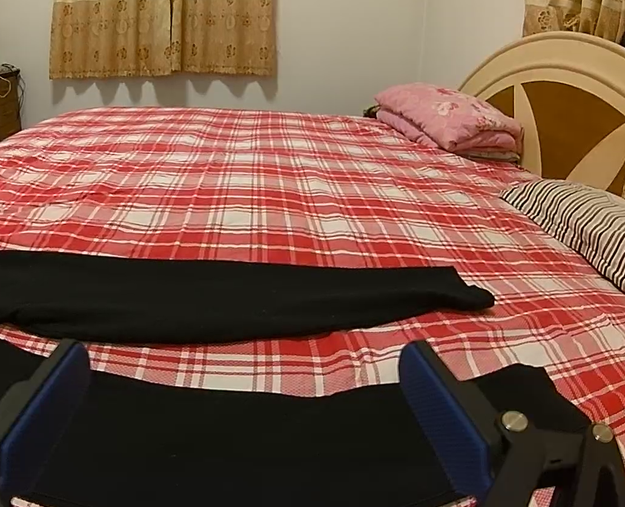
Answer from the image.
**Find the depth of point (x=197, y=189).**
65.6 cm.

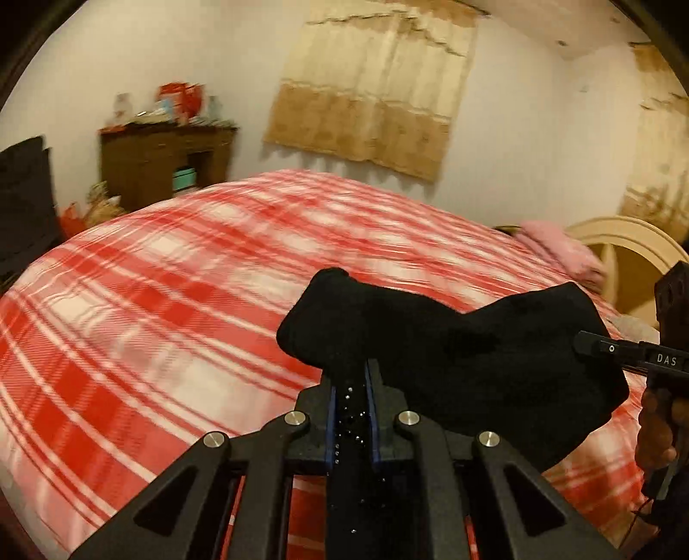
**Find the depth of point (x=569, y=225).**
149.6 cm.

